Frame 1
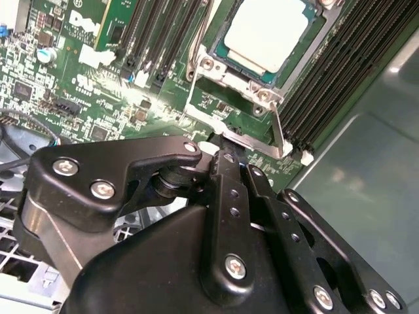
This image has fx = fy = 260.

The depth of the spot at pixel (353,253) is 9.7 centimetres.
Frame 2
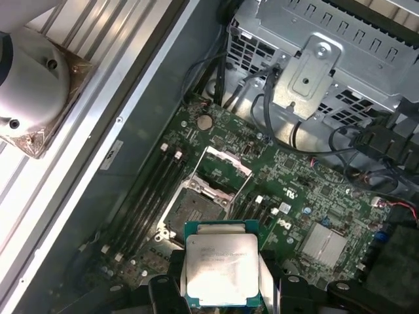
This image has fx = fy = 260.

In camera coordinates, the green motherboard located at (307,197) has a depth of 33.6 centimetres.
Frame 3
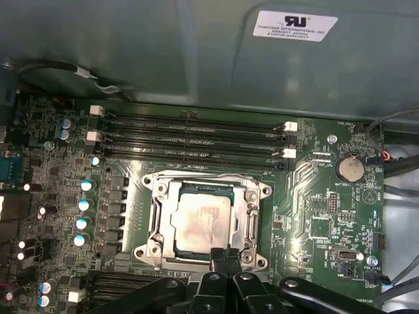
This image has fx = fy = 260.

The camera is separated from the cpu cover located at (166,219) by 19.6 centimetres.
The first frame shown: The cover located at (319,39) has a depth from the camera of 17.2 centimetres.
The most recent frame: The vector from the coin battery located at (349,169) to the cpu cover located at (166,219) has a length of 14.9 centimetres.
